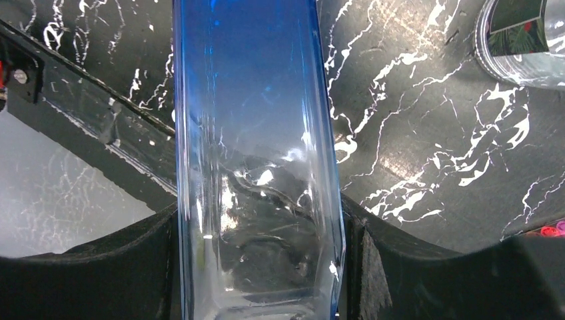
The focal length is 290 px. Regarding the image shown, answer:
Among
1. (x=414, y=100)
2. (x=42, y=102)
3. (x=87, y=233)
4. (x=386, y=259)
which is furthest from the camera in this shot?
(x=87, y=233)

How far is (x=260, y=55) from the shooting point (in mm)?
111

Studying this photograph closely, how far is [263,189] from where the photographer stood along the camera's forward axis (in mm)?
103

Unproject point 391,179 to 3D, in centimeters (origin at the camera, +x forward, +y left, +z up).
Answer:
(29.9, -11.3, -1.7)

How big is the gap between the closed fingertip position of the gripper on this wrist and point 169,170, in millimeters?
275

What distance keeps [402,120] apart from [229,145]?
0.222m

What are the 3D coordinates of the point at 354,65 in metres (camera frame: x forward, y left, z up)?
(0.275, -0.068, 0.093)

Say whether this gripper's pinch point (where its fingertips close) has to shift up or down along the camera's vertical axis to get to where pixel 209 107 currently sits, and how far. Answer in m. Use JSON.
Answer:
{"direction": "up", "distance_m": 0.038}

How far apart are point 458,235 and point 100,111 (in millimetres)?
464

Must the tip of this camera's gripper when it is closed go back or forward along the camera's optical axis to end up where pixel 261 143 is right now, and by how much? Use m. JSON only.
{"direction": "back", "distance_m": 0.043}

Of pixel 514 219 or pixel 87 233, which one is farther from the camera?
pixel 87 233

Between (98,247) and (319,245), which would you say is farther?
(319,245)

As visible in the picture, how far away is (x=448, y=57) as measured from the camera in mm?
251

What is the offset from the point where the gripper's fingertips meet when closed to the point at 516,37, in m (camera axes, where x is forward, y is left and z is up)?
(0.018, -0.145, 0.091)

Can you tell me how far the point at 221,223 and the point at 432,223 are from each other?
10.67 inches

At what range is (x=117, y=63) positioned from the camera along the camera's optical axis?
0.354m

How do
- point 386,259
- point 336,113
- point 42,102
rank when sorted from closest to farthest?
1. point 386,259
2. point 336,113
3. point 42,102

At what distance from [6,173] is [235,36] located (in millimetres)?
602

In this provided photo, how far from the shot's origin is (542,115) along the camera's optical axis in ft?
0.801

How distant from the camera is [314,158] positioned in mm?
106

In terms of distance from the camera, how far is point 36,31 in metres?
0.374

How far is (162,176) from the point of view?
0.390m

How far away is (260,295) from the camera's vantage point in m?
0.099

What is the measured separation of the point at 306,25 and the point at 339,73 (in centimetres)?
17.7

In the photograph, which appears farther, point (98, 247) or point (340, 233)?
point (340, 233)

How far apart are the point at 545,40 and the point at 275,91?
141mm

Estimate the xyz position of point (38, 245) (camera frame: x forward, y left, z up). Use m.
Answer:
(0.539, 0.462, -0.155)
